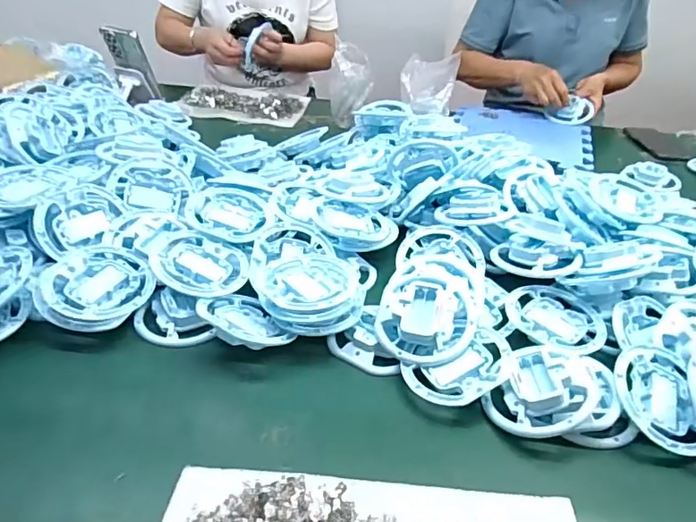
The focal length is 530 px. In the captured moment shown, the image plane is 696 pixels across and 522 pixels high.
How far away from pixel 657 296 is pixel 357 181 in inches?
16.20

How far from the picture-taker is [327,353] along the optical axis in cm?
54.8

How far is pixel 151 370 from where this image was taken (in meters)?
0.519

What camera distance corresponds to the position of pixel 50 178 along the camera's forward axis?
0.684m

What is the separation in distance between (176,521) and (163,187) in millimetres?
457

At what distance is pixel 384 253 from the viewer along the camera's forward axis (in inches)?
27.40

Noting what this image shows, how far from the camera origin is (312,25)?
1489 millimetres

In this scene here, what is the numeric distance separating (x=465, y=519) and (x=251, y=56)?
1.131 meters

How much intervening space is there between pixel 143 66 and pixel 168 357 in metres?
0.761

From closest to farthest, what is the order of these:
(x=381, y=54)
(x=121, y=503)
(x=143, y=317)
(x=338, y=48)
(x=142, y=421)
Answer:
(x=121, y=503) < (x=142, y=421) < (x=143, y=317) < (x=338, y=48) < (x=381, y=54)

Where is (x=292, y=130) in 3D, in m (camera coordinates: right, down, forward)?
(-0.115, -0.272, 1.109)

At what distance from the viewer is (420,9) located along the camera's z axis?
1664 mm

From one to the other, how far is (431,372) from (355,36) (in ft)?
4.967

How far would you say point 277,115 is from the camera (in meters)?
1.139

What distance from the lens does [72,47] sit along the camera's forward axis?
1140mm

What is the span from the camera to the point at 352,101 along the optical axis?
1.104 m

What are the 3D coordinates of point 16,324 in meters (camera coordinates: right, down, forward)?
(-0.337, 0.065, 0.542)

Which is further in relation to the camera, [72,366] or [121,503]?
[72,366]

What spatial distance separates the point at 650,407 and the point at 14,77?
1.228 m

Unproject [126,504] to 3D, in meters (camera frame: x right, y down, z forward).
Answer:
(-0.169, 0.186, 0.402)

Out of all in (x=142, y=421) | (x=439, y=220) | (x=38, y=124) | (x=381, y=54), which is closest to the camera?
(x=142, y=421)

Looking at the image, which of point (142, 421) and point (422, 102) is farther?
point (422, 102)

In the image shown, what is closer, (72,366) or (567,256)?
(72,366)
